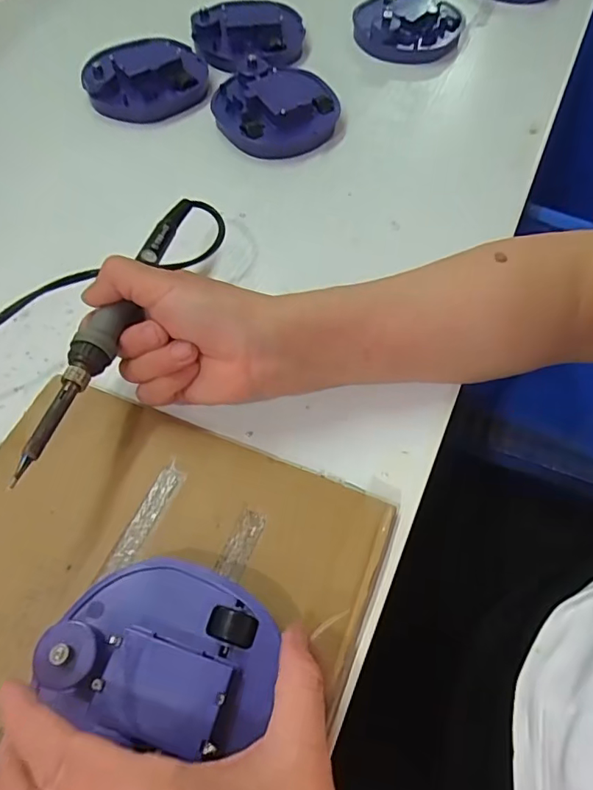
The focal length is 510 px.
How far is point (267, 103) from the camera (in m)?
0.438
